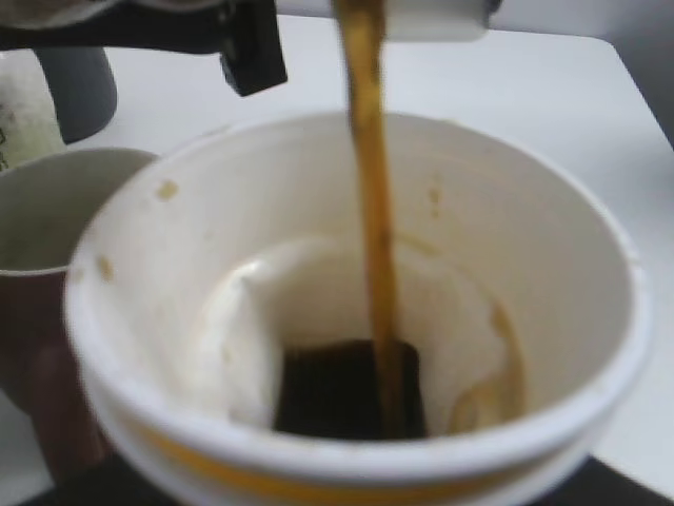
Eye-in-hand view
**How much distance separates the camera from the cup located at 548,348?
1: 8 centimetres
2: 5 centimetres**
1: 8 centimetres

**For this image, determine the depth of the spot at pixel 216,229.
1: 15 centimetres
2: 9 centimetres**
2: 9 centimetres

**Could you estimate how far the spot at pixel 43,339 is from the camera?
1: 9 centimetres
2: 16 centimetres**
2: 16 centimetres

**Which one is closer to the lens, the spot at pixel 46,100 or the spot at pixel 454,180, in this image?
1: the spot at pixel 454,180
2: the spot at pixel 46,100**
1: the spot at pixel 454,180

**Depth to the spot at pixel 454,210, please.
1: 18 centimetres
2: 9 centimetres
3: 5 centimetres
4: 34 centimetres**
2: 9 centimetres

